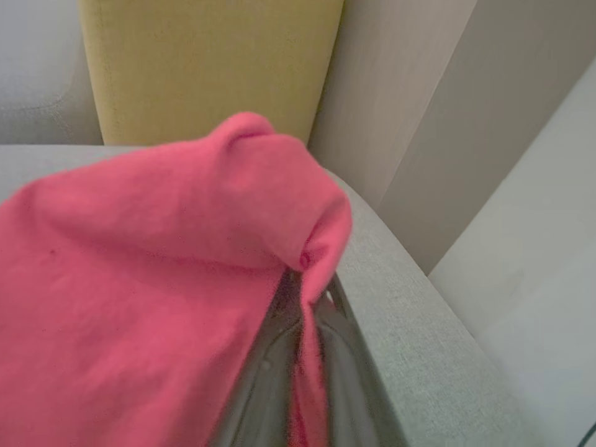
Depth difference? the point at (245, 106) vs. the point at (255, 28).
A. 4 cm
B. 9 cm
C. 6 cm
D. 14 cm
C. 6 cm
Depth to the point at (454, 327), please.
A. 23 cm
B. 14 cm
A. 23 cm
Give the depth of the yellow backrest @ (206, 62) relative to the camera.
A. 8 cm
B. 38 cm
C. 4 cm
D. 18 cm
B. 38 cm
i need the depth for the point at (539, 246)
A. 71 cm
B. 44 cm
B. 44 cm
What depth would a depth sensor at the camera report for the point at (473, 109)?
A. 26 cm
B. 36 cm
B. 36 cm
